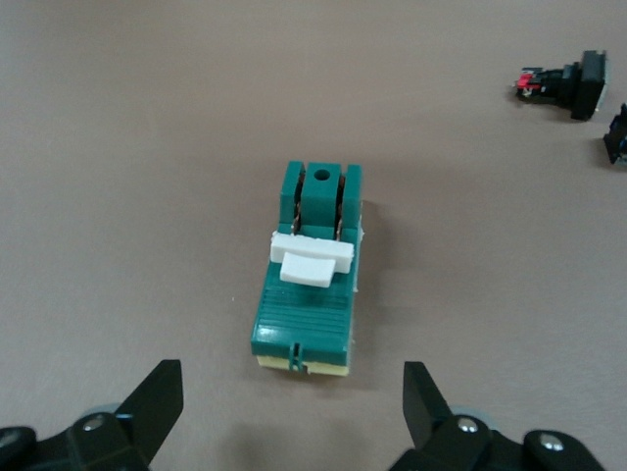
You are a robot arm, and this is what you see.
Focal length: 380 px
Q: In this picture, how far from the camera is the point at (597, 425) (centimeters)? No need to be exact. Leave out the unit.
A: 16
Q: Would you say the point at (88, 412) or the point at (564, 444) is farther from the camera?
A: point at (88, 412)
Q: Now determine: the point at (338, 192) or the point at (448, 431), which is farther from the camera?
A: point at (338, 192)
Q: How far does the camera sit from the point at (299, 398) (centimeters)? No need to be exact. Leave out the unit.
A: 18
